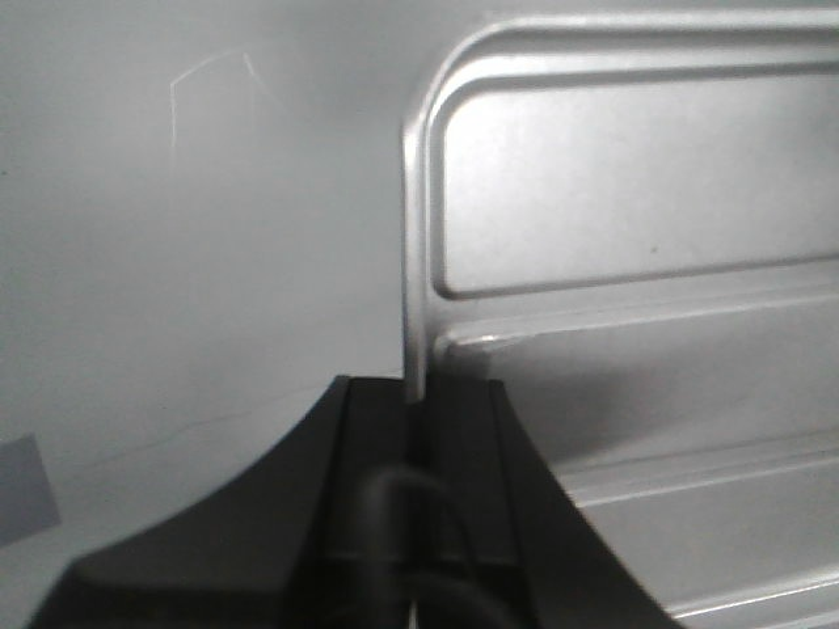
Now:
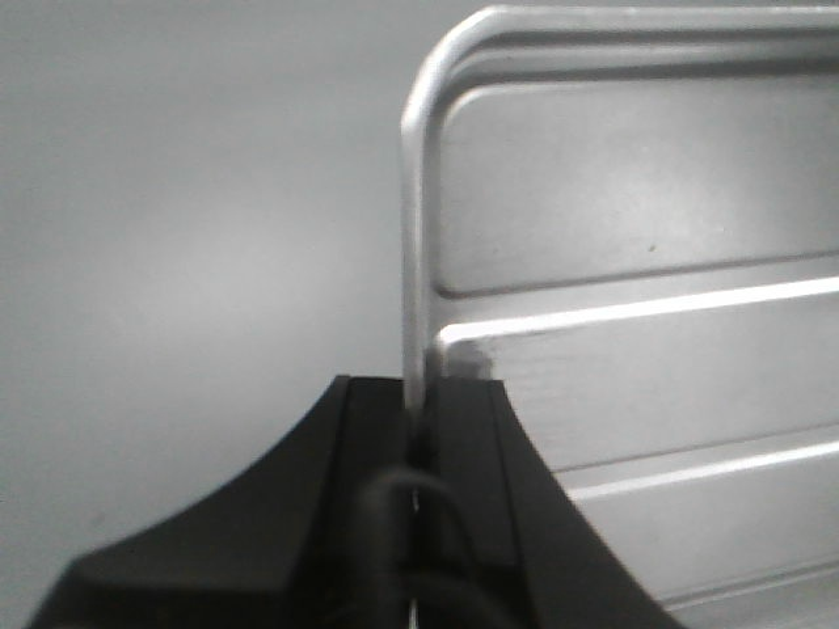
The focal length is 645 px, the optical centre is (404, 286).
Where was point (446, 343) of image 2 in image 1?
[447, 344]
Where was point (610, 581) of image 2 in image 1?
on the gripper
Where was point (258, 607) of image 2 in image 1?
on the gripper
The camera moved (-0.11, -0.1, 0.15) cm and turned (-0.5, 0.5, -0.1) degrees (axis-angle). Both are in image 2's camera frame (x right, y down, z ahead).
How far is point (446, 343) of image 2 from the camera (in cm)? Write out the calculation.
In image 1: (447, 344)
Lens distortion: small
With the camera's turn undone = (447, 344) rotated by (0.5, -0.5, 0.1) degrees = (441, 338)
Parallax in x = 441 - 446 = -5 px, too small to triangulate
Estimated depth ≈ 14.1 cm
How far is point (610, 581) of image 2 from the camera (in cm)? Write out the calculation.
In image 1: it moves with the camera, so can't triangulate
Estimated depth ≈ 6.6 cm
